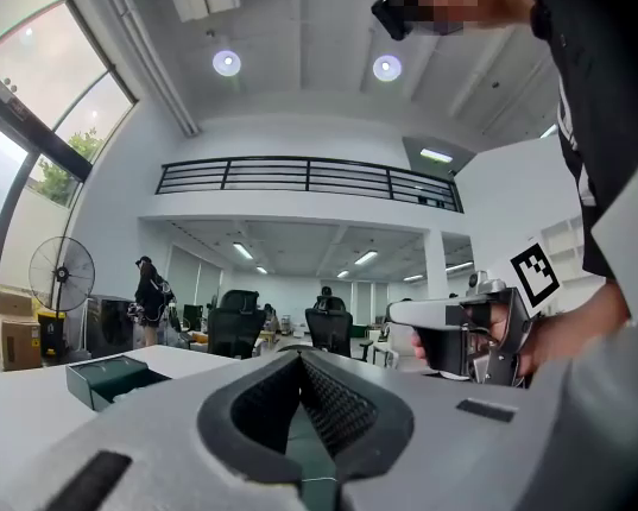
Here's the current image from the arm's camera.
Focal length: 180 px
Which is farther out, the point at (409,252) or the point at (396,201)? The point at (409,252)
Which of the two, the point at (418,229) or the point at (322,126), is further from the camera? The point at (322,126)
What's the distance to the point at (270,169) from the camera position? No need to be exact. 3.2 metres
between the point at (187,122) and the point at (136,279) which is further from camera The point at (187,122)
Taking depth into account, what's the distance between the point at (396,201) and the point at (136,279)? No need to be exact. 5.2 metres
